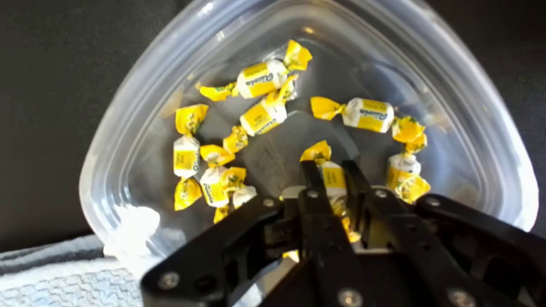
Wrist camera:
Of pixel (97,48) and pixel (23,202), the one farther from the camera is pixel (23,202).
Of pixel (518,209) and pixel (484,294), the one farther from the camera is pixel (518,209).
Of pixel (484,172) and pixel (46,275), the one farther from the camera is pixel (46,275).
Along the camera's viewing axis, pixel (132,13) is 16.4 centimetres out.
In the real scene, pixel (132,13) and pixel (518,209) are separated by 22.5 centimetres, point to point.
